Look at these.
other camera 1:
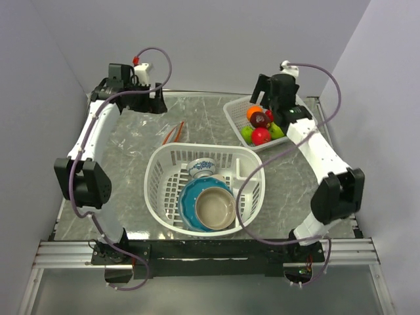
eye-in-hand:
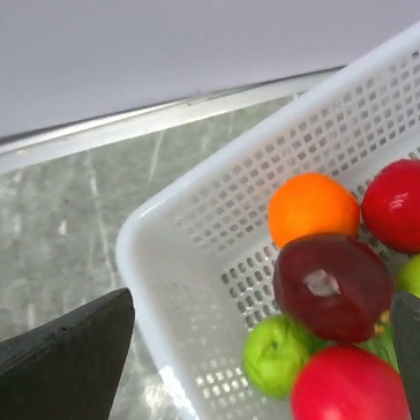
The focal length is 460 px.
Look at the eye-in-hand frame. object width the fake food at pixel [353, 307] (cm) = 8.1
